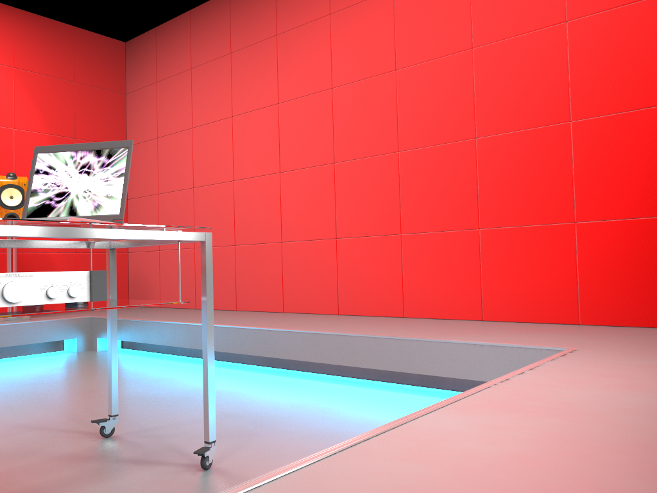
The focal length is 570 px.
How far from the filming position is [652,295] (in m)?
2.57

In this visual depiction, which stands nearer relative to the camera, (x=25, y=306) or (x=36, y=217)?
(x=25, y=306)

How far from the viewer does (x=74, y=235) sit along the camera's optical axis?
52.9 inches

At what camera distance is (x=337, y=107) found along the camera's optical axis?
3746mm

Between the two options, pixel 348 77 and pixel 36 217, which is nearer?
pixel 36 217

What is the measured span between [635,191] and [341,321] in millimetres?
1635

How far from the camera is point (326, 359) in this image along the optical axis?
2.75 metres

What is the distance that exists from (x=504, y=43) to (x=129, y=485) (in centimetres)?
272

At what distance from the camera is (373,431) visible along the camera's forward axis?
42.3 inches

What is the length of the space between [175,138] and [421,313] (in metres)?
2.75

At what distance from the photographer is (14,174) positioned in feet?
13.4

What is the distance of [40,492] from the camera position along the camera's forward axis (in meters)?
1.48

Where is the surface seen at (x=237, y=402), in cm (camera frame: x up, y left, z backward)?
(-66, 39, -242)

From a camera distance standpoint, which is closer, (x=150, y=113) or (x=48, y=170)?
(x=48, y=170)

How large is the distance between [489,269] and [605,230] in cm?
61

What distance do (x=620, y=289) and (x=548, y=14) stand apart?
1.41 meters

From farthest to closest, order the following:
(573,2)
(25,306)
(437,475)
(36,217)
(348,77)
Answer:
(348,77) → (573,2) → (36,217) → (25,306) → (437,475)

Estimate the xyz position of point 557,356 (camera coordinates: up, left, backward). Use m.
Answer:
(-0.36, -0.75, -1.86)

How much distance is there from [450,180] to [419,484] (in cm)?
257

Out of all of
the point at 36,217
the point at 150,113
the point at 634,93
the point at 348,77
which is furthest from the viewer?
the point at 150,113

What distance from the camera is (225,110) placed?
14.6 ft

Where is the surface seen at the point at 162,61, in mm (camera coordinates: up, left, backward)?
(1624, 1460, -5010)

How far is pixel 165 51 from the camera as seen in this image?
4.98 meters
